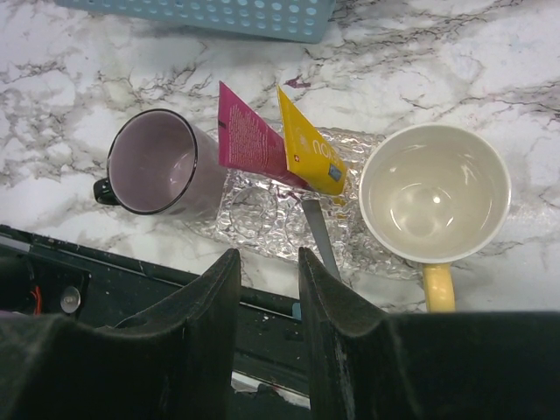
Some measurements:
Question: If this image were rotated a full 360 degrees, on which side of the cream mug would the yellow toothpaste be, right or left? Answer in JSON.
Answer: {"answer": "left"}

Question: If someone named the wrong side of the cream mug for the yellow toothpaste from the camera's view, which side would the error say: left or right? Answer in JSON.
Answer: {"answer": "right"}

